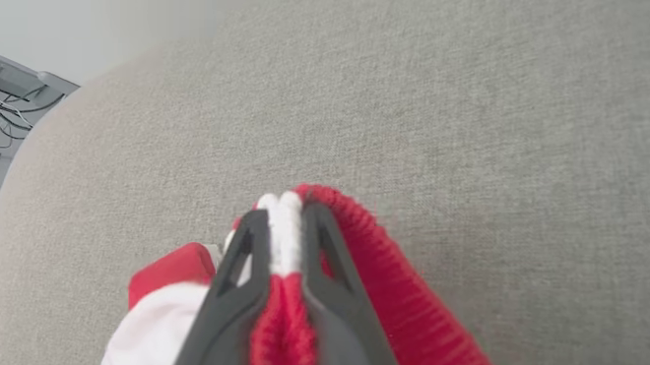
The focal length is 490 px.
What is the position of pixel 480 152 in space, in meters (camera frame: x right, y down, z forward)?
(0.058, -0.012, 0.189)

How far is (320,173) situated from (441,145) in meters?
0.057

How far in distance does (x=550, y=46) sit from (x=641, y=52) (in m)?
0.031

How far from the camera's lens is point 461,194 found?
0.614 ft

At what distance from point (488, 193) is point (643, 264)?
51 mm

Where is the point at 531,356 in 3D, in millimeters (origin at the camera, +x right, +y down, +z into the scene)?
(61, 51, 155)

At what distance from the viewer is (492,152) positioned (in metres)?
0.185

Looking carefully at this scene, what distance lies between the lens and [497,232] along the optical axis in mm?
174

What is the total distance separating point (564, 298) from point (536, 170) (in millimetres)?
43

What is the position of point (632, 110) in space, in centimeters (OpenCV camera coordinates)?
(9.7, -2.3, 16.0)

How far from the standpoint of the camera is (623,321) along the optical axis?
0.143m

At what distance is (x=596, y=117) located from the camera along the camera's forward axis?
6.58 inches

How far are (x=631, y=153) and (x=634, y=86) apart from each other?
0.080 ft

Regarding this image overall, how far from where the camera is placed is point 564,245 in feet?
0.522

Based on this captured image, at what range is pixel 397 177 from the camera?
0.207 m

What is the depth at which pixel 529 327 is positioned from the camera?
0.518 ft

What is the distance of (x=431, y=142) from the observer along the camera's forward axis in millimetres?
203
